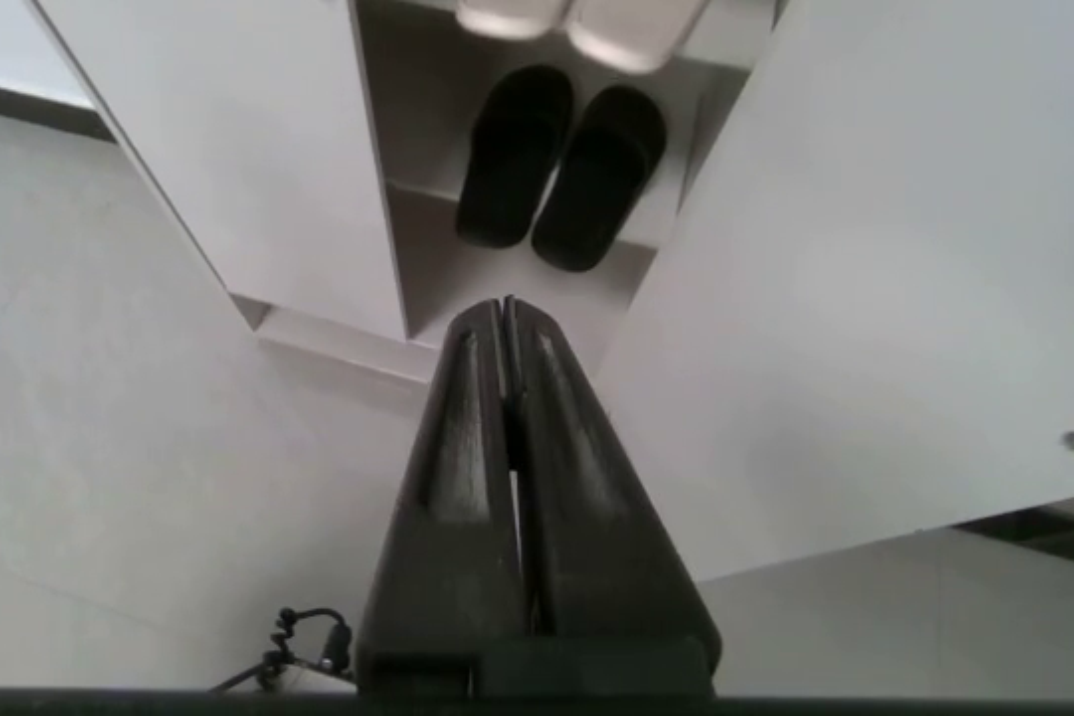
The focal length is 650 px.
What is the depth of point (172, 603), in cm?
94.3
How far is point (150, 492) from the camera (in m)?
1.007
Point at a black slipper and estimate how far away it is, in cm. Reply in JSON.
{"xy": [524, 122], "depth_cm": 70.8}
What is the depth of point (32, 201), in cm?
120.8
